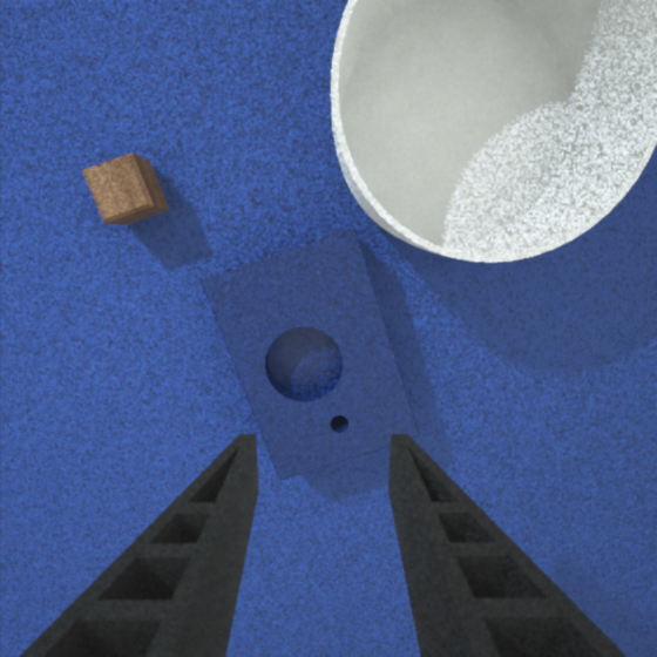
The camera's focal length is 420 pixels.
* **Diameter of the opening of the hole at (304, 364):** 1.1 in
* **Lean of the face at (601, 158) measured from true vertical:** 4 degrees
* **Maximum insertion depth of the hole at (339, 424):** 0.4 in
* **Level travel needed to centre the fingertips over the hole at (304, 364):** 0.3 in
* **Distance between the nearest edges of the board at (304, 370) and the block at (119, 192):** 1.1 in
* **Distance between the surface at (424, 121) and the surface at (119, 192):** 4.1 in
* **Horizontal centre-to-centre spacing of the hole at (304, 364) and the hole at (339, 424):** 1.0 in
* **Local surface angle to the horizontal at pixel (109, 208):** 0 degrees
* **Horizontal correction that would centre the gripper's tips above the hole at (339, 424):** 0.7 in
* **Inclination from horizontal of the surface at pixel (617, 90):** 86 degrees
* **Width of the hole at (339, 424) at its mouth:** 0.3 in
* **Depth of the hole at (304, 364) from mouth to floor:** 0.4 in
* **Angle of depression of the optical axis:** 78 degrees
